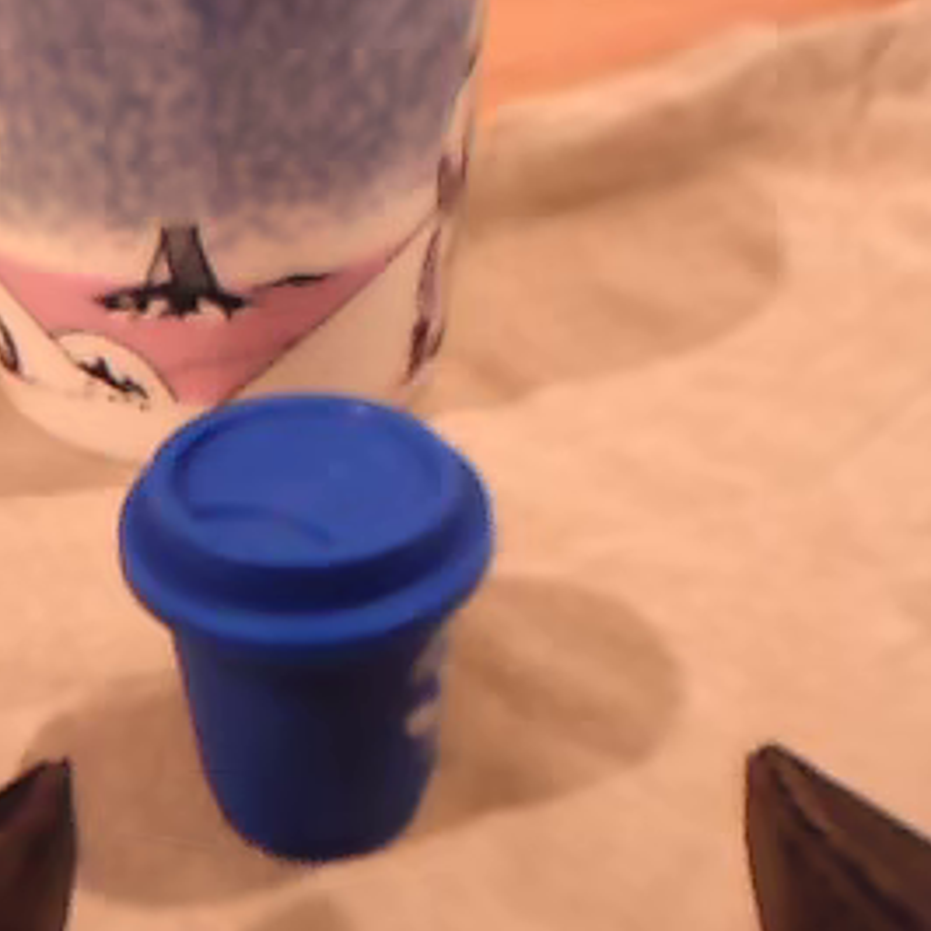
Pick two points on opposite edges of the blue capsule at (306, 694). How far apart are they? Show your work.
Real size ≈ 4.7 cm
Edge pixels: (306, 397), (306, 859)
Size in pixels = 859 - 397 = 462 px
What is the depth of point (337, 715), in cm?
14.6
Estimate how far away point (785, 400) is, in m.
0.230
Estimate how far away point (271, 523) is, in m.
0.143
